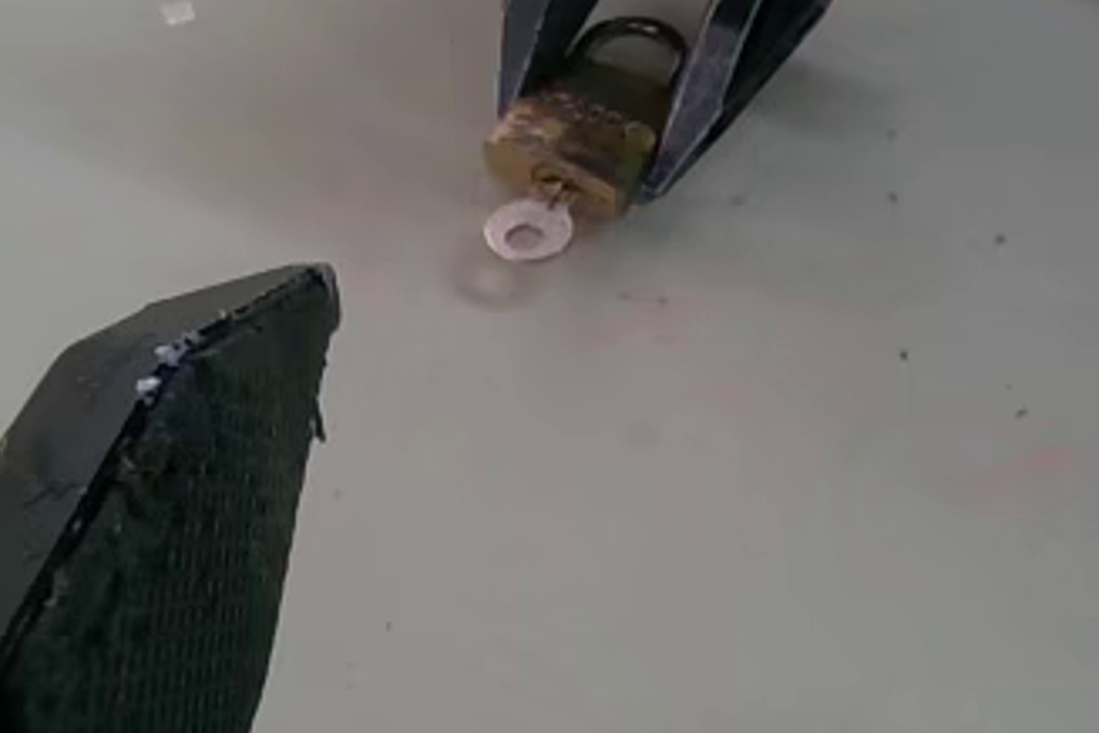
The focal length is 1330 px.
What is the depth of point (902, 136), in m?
0.216
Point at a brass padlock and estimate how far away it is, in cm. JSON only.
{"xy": [576, 146], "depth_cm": 20.1}
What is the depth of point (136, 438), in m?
0.069
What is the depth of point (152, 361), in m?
0.075
